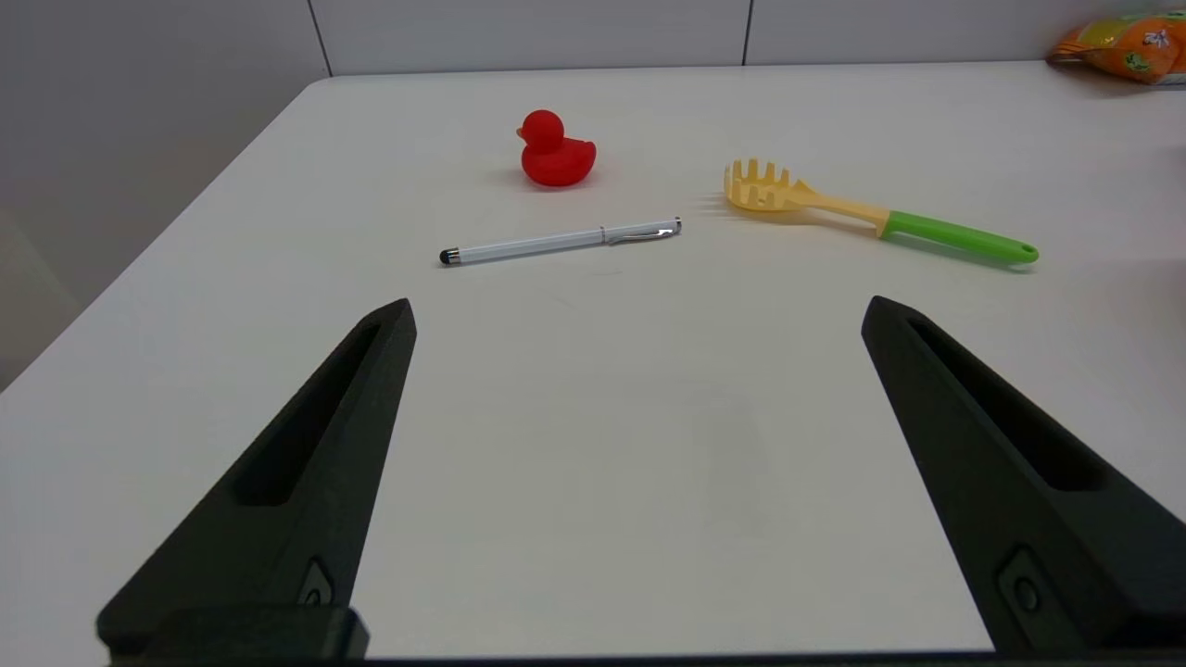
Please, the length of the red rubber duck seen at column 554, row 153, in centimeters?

Approx. 5.2 cm.

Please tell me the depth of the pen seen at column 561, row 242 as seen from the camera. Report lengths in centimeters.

Approx. 34.3 cm.

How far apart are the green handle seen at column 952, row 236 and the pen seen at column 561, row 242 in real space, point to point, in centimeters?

Approx. 21.6 cm.

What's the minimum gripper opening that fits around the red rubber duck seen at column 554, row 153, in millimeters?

Approx. 37 mm.

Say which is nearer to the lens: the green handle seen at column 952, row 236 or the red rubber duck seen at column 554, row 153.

The green handle.

